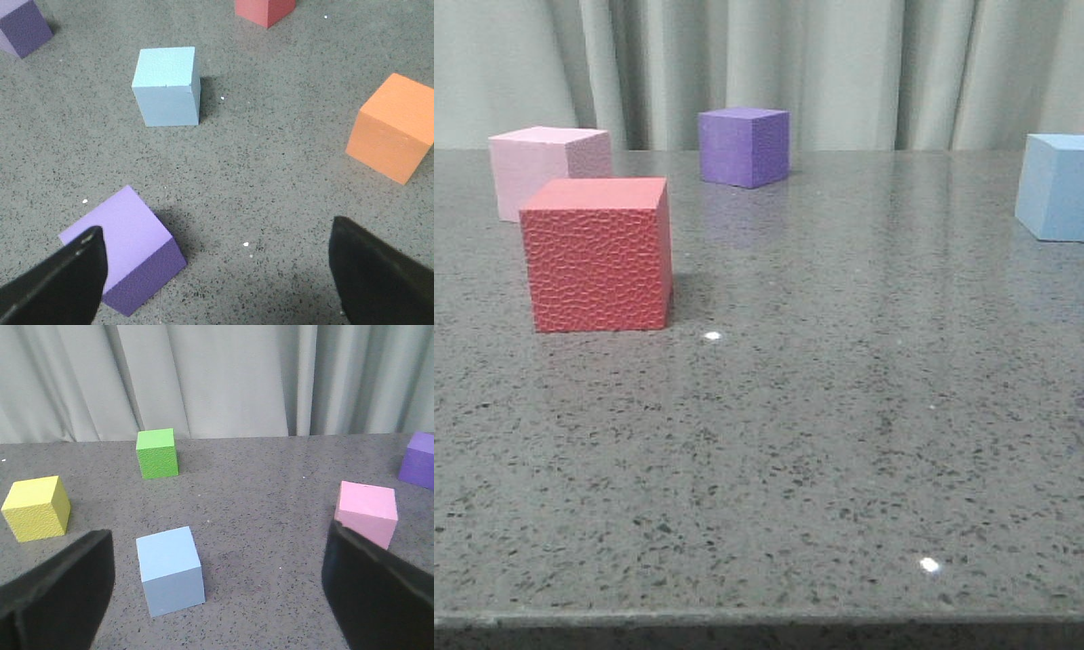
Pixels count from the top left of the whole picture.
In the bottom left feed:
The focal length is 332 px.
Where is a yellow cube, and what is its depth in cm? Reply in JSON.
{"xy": [37, 508], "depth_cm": 43.0}
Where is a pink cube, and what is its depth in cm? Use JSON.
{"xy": [366, 511], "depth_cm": 38.7}
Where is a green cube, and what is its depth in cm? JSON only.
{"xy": [158, 453], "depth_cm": 53.7}
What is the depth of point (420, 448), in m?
0.490
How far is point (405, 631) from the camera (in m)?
0.069
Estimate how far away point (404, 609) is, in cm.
7.0
